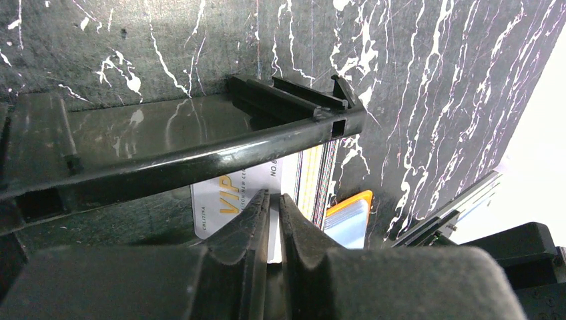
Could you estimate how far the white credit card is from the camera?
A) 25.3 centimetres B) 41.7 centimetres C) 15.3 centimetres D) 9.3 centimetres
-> C) 15.3 centimetres
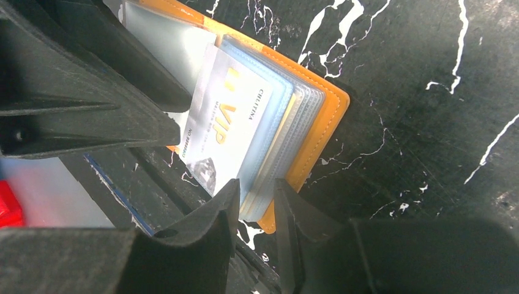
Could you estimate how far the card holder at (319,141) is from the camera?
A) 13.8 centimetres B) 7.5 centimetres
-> A) 13.8 centimetres
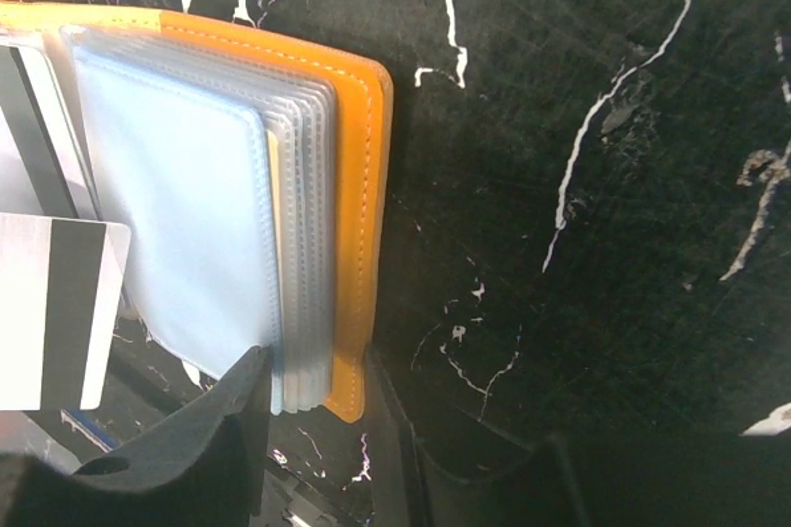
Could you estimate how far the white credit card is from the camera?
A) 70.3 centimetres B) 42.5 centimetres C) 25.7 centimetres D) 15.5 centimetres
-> D) 15.5 centimetres
